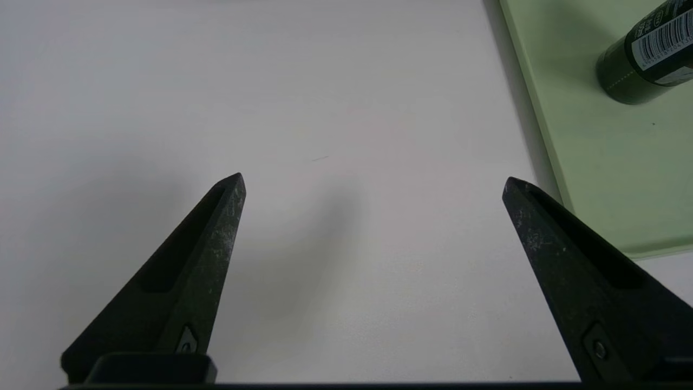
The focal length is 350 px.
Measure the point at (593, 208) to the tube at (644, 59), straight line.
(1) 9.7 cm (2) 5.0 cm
(1) 9.7 cm

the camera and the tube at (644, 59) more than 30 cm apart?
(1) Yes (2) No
(2) No

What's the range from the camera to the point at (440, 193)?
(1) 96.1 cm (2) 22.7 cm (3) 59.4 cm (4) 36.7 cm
(2) 22.7 cm

